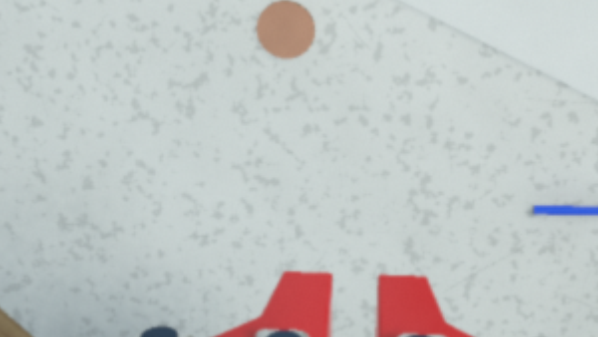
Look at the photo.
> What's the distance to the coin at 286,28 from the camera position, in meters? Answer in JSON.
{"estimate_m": 0.346}
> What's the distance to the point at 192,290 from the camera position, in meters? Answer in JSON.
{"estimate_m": 0.399}
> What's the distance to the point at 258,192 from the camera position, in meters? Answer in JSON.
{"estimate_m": 0.377}
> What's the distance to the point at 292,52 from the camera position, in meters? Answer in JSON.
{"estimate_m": 0.349}
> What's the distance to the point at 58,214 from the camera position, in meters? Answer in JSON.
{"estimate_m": 0.390}
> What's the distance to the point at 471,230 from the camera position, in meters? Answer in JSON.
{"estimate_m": 0.374}
